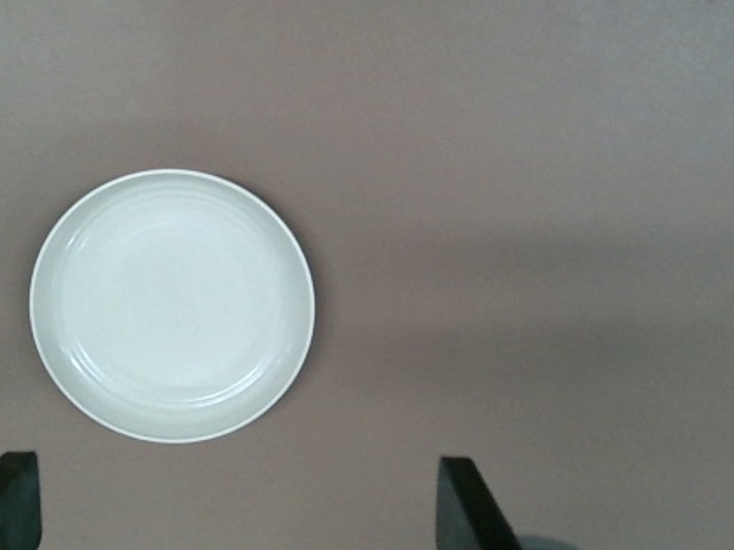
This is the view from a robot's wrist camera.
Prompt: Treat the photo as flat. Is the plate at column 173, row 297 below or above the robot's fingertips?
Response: Above

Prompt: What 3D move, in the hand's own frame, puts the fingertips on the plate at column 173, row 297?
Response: 0.070 metres to the left / 0.030 metres down / 0.326 metres forward

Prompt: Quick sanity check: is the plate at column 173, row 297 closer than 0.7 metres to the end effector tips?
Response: Yes

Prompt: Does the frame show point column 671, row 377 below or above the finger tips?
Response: Above

